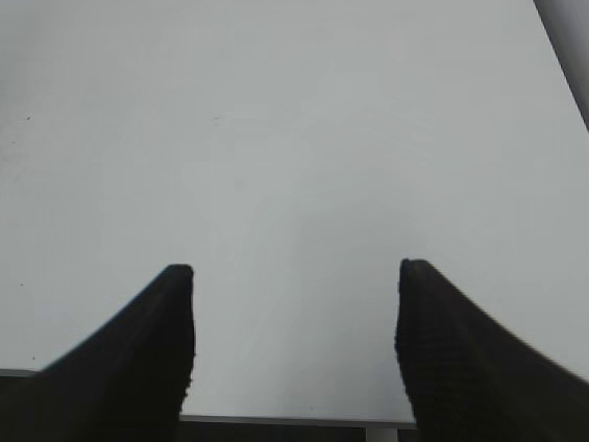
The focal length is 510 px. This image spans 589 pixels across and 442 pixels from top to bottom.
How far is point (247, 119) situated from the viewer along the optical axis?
1.501 feet

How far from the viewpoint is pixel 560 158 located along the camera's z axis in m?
0.423

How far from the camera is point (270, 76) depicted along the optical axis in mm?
487

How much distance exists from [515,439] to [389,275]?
30.8 centimetres

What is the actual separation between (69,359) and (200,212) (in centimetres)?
32.4

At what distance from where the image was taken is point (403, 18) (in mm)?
532

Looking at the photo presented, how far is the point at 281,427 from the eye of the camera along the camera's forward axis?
0.320 metres

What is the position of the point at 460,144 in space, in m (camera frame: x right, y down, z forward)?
(0.142, -0.066, 0.434)

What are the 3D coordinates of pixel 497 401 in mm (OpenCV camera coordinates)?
(27, 24, 69)

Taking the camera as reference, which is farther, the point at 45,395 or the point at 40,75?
the point at 40,75

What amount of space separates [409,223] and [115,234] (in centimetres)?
22.4

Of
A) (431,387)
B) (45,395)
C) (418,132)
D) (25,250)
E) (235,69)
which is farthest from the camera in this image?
(235,69)

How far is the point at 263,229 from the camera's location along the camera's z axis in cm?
39.1

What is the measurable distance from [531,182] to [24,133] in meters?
0.433

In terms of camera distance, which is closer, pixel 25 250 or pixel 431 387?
pixel 431 387

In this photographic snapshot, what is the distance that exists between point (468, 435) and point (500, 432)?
0.044 feet

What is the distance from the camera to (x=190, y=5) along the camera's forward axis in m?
0.557

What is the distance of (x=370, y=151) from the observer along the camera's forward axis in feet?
1.419

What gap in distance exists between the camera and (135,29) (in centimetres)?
53.7

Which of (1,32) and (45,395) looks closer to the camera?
(45,395)

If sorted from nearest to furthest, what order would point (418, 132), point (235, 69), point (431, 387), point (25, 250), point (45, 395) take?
point (45, 395)
point (431, 387)
point (25, 250)
point (418, 132)
point (235, 69)

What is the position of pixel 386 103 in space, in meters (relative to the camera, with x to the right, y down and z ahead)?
(0.084, -0.108, 0.465)

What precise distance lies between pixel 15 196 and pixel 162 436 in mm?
381
